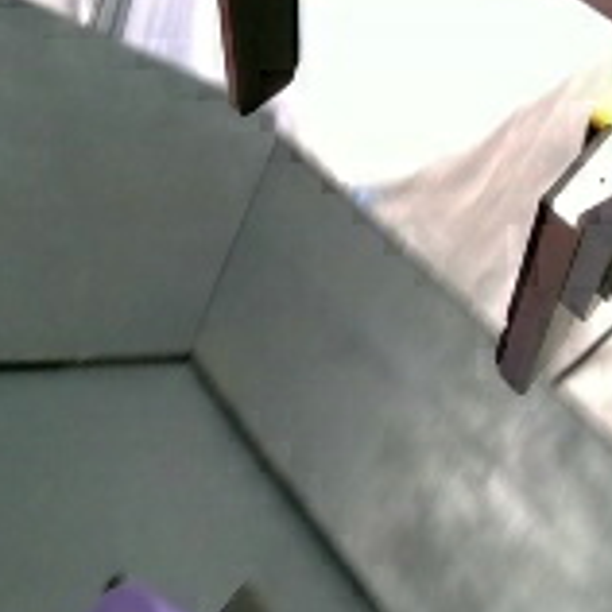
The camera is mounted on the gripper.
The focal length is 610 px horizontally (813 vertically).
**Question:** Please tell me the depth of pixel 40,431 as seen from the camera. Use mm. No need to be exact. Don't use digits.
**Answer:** four hundred three millimetres

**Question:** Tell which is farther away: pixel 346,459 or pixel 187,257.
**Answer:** pixel 187,257

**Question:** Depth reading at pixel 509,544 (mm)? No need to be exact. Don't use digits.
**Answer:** four hundred thirty-five millimetres

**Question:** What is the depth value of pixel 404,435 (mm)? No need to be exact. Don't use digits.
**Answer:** four hundred eighty-five millimetres

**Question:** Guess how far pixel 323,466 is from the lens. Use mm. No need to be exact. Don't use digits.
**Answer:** four hundred eighty-one millimetres

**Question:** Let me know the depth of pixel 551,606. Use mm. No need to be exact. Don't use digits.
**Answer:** four hundred eleven millimetres

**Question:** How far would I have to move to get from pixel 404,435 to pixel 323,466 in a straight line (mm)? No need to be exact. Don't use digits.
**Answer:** sixty-eight millimetres

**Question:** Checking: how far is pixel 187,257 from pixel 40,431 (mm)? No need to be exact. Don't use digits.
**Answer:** one hundred ninety-three millimetres

